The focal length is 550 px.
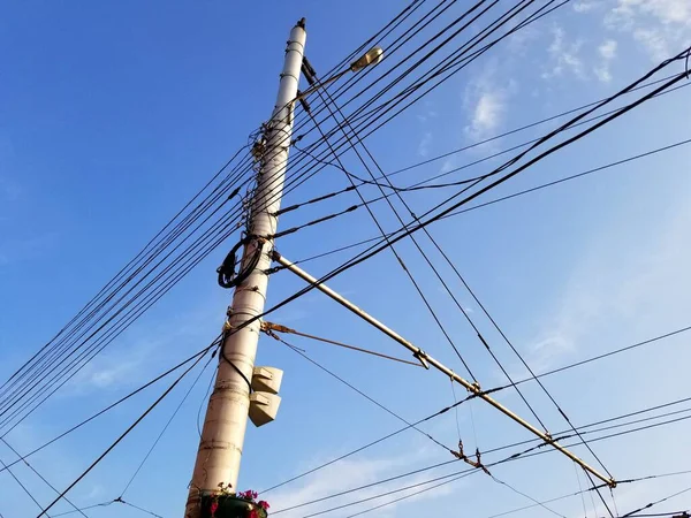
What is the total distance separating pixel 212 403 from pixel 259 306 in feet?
4.95

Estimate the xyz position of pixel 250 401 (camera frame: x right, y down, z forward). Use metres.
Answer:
(-1.20, 1.80, 6.88)

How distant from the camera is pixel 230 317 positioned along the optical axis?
7457 mm

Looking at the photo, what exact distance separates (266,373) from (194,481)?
62.5 inches

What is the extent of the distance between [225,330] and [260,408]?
113 centimetres

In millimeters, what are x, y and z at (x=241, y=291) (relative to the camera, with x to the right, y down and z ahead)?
(-1469, 463, 7684)

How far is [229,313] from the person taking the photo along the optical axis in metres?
7.54

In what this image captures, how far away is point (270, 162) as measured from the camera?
923 cm

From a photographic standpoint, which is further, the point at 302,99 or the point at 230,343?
the point at 302,99

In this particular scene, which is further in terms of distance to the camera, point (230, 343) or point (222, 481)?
point (230, 343)

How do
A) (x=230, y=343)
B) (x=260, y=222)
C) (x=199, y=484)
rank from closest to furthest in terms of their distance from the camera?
(x=199, y=484) → (x=230, y=343) → (x=260, y=222)

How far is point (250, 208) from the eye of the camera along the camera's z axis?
877 cm

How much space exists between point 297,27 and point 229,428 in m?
9.28

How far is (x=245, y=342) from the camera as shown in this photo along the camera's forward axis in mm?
7023

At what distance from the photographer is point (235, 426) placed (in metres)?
6.35

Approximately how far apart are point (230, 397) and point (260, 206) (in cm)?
326

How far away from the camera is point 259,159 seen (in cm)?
948

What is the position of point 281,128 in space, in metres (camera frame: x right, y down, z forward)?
(-1.15, -2.36, 9.83)

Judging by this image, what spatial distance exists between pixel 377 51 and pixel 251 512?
7.64 meters

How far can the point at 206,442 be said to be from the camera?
6.23m

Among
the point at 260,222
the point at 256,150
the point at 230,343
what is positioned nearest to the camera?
the point at 230,343

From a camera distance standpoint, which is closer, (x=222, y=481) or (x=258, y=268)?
(x=222, y=481)

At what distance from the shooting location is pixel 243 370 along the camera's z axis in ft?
22.3
